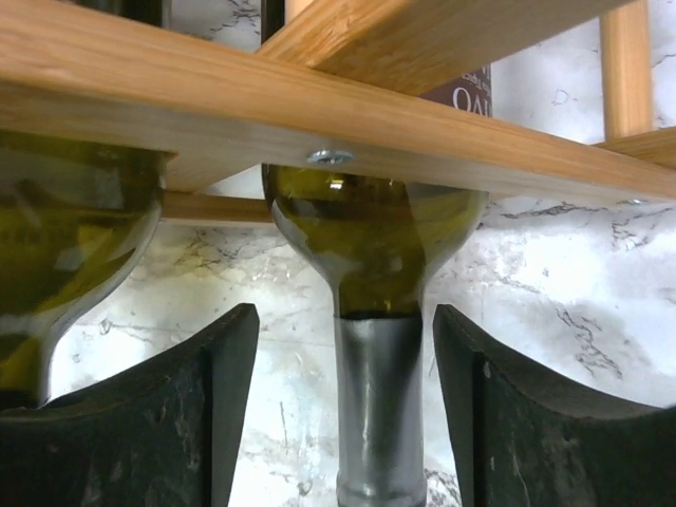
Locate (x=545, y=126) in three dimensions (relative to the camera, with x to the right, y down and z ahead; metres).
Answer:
(0.100, -0.061, 0.214)

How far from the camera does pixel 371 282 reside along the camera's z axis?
0.129m

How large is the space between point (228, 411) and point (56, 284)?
0.052 metres

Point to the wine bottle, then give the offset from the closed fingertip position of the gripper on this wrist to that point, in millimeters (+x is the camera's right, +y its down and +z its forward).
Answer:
(374, 226), offset (6, -27, -31)

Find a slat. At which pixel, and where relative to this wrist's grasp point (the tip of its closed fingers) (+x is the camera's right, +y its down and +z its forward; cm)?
[262, 100], offset (-1.2, -3.8, -9.3)

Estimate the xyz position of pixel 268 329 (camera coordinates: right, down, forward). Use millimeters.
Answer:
(-35, 39, 238)

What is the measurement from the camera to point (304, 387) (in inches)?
9.19

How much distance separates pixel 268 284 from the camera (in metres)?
0.239

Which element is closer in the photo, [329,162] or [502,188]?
[329,162]

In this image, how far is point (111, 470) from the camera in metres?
0.064

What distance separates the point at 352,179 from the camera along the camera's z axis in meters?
0.113

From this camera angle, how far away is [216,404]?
10.6 centimetres

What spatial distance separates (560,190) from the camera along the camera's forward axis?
0.107 m

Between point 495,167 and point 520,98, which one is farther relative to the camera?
point 520,98

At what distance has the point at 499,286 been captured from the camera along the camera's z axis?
21.7 cm

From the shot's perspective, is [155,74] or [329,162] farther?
[329,162]

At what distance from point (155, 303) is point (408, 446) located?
0.550 feet

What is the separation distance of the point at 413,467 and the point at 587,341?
0.397ft
